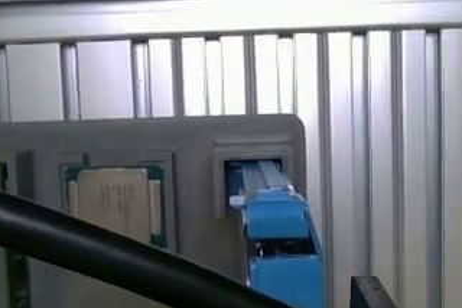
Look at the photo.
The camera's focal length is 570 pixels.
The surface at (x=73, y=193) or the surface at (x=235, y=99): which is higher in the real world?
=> surface at (x=73, y=193)
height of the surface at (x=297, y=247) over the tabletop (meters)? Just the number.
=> 0.159
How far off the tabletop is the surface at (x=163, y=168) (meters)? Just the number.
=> 0.018
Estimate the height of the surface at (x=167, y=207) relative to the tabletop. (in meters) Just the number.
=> 0.019
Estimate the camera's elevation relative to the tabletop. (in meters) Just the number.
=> 0.315
